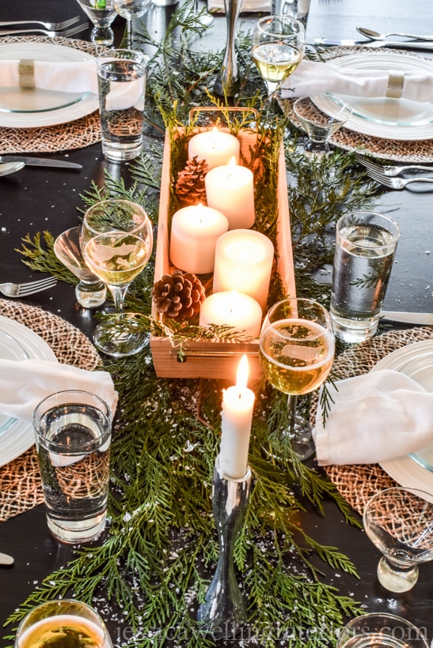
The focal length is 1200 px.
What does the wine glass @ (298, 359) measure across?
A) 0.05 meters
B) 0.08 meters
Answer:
B
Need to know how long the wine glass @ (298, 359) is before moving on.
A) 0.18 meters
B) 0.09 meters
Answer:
A
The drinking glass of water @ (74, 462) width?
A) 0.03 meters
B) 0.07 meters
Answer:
B
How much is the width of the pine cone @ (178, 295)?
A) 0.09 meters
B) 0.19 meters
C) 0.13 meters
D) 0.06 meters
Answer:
D
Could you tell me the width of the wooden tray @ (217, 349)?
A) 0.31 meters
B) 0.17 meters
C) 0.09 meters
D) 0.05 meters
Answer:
B
